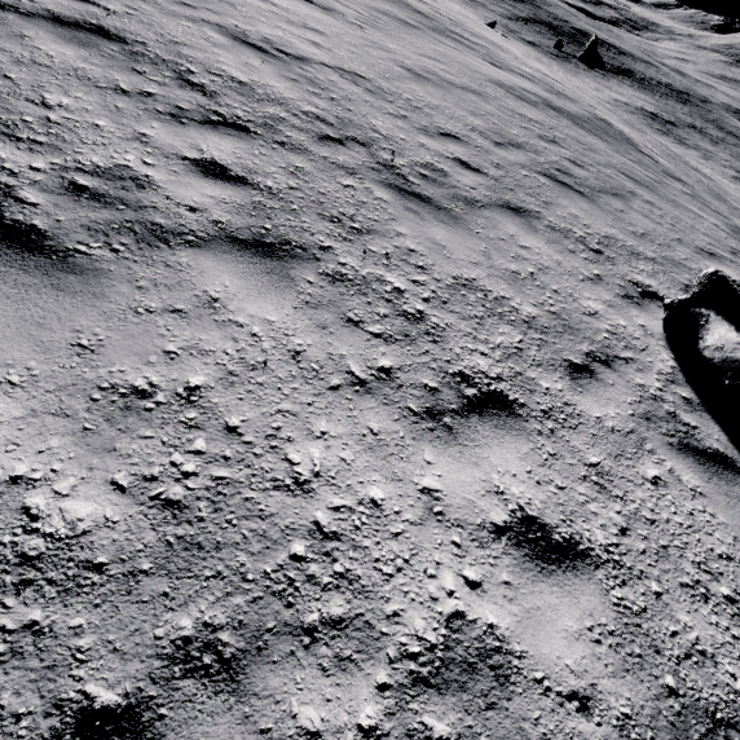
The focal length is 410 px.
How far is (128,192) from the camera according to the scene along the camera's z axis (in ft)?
10.7

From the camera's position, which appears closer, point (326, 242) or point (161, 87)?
point (326, 242)

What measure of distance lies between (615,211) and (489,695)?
8.39 m

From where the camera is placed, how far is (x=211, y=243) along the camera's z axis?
3.24m

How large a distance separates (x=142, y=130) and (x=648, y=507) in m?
5.43

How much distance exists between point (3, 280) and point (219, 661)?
2.39 meters

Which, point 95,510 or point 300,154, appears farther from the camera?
point 300,154

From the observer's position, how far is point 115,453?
199cm

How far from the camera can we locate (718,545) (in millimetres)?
3081

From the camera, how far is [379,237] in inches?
167

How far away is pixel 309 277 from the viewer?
3.42 meters

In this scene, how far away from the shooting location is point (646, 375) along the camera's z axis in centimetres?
435

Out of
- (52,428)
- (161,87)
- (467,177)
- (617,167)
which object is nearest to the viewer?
(52,428)

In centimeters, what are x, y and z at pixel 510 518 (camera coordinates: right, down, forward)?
(86, 92, 258)

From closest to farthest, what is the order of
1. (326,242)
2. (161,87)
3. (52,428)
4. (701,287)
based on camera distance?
(52,428)
(326,242)
(161,87)
(701,287)

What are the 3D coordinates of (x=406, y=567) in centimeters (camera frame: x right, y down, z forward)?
(19, 102, 214)

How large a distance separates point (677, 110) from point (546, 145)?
8885 centimetres

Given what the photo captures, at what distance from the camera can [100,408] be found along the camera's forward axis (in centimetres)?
210

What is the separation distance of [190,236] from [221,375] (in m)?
1.39

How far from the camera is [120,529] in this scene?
1795mm

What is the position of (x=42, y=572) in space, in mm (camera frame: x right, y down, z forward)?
(-1299, 801, 1608)

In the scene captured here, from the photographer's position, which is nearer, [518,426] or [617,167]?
[518,426]

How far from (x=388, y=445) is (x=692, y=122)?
95786 mm
